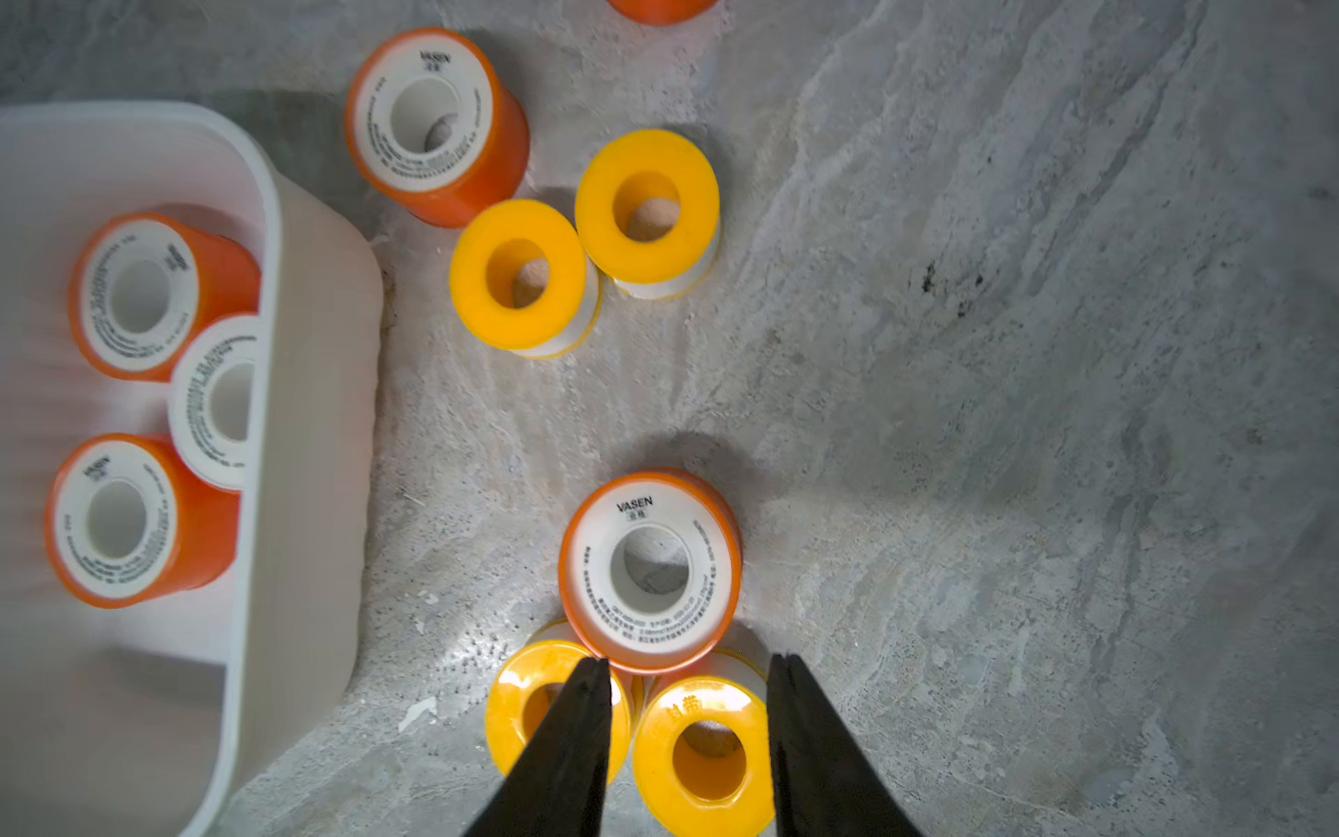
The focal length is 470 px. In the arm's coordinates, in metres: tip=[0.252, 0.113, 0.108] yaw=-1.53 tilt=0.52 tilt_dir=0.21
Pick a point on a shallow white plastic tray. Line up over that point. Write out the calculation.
Shallow white plastic tray: at (155, 699)
Spot straight below the gripper: (701, 573)
Offset right in the image ≈ -0.251 m
Offset up in the image ≈ -0.067 m
Image right, in the arm's axes = (cos(yaw), sin(yaw)) = (cos(-1.53), sin(-1.53)) = (0.041, -0.999)
Image up, in the arm's axes = (-sin(yaw), cos(yaw)) = (0.999, 0.041)
Move = offset right × image right + offset up × image up = -0.251 × (0.041, -0.999) + (-0.067) × (0.999, 0.041) = (-0.077, 0.248) m
New position = tip + move = (0.252, 0.113) + (-0.077, 0.248) = (0.175, 0.361) m
Distance to move = √((-0.077)² + 0.248²) = 0.260 m
Already lined up (within 0.02 m)? 0.260 ≥ 0.02, so no
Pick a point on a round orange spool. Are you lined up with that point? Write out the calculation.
Round orange spool: at (434, 120)
Spot straight below the gripper: (701, 573)
Offset right in the image ≈ -0.126 m
Offset up in the image ≈ 0.182 m
Image right, in the arm's axes = (cos(yaw), sin(yaw)) = (cos(-1.53), sin(-1.53)) = (0.041, -0.999)
Image up, in the arm's axes = (-sin(yaw), cos(yaw)) = (0.999, 0.041)
Move = offset right × image right + offset up × image up = -0.126 × (0.041, -0.999) + 0.182 × (0.999, 0.041) = (0.177, 0.133) m
New position = tip + move = (0.252, 0.113) + (0.177, 0.133) = (0.429, 0.246) m
Distance to move = √(0.177² + 0.133²) = 0.221 m
Lined up (within 0.02 m)? 0.221 ≥ 0.02, so no
